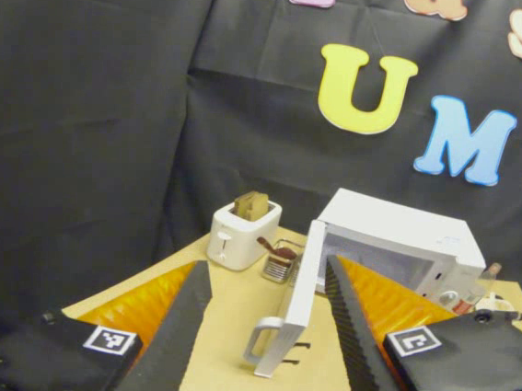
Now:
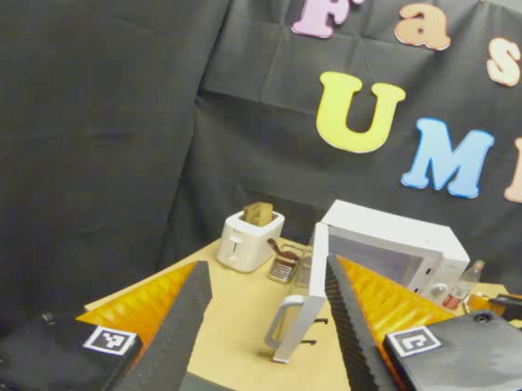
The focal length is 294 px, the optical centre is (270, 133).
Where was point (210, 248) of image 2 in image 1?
[200, 244]
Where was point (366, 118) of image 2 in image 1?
[374, 95]
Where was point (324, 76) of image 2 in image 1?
[326, 49]
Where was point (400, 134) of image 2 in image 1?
[413, 114]
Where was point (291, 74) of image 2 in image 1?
[289, 47]
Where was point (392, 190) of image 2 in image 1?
[403, 177]
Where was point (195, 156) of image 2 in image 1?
[190, 141]
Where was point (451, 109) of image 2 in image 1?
[469, 87]
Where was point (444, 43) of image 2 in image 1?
[460, 13]
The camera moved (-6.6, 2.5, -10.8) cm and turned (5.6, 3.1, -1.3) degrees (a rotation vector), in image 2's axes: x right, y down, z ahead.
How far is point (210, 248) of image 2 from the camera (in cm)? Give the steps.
In image 1: (200, 244)
Lens distortion: too large to triangulate
Estimated depth ≈ 88.4 cm
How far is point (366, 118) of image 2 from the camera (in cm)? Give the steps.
In image 1: (374, 95)
Lens distortion: too large to triangulate
Estimated depth ≈ 113.4 cm
